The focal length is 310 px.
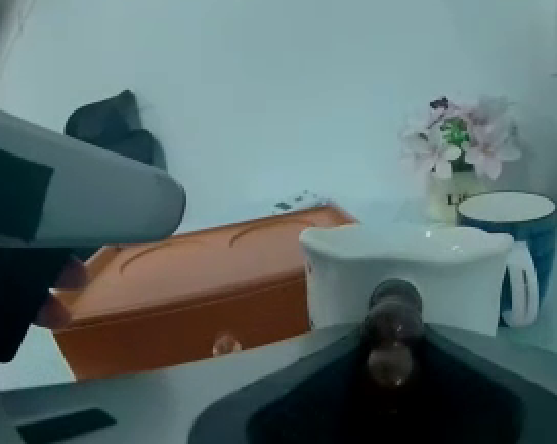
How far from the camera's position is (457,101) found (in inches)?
13.70

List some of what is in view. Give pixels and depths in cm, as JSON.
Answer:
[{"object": "cup", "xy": [404, 262], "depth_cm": 10.9}]

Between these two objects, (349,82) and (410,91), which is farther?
(349,82)

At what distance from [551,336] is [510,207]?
10.6cm

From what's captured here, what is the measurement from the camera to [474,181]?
36.0cm

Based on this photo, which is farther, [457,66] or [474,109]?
[457,66]

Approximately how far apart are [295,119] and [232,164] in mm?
238

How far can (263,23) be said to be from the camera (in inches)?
25.22

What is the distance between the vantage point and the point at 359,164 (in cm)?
59.9

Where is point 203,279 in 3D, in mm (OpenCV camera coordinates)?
(-55, 42, 240)

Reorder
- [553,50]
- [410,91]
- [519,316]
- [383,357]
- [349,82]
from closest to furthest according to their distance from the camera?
[383,357] → [519,316] → [553,50] → [410,91] → [349,82]

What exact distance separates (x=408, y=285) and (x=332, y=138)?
548 mm

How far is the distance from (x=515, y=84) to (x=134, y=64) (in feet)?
3.750

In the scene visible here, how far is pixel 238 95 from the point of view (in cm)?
74.6

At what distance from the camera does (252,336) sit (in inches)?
8.87

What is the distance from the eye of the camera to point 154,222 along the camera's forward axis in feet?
0.337

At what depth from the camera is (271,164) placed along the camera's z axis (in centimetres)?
74.3

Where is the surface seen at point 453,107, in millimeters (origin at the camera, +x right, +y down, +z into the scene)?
(224, -152, 344)
